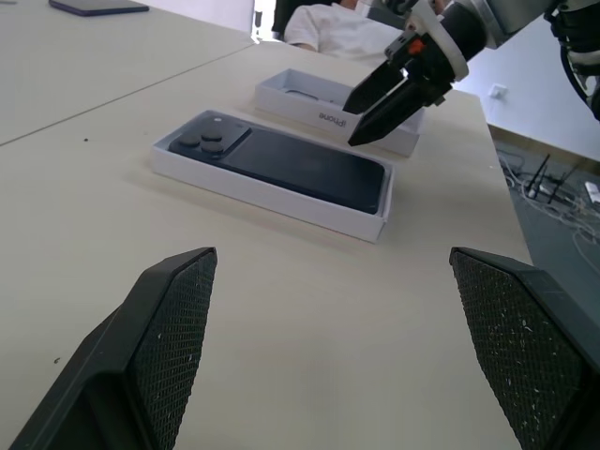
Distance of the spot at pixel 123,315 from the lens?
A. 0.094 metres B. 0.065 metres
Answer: B.
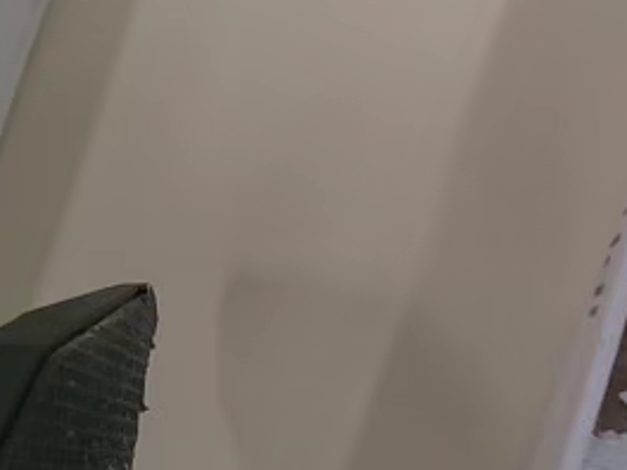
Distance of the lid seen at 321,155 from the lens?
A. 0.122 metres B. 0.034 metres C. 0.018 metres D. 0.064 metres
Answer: A.
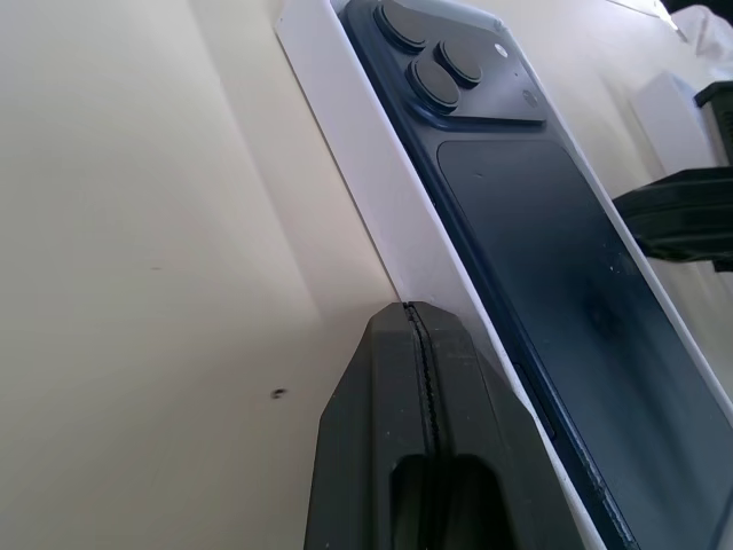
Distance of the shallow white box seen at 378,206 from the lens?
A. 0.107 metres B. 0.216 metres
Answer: A.
